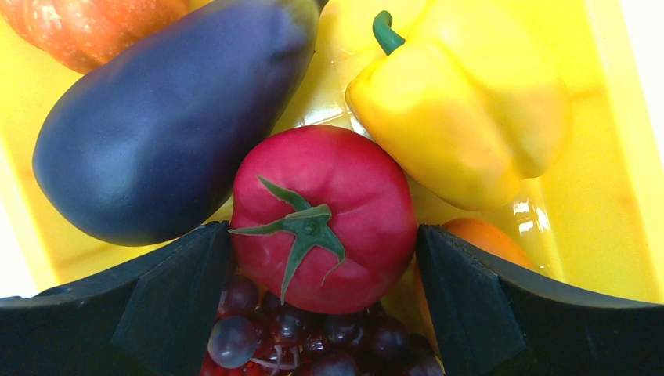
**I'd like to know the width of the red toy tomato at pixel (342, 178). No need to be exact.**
7 cm

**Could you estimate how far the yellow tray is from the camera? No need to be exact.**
15 cm

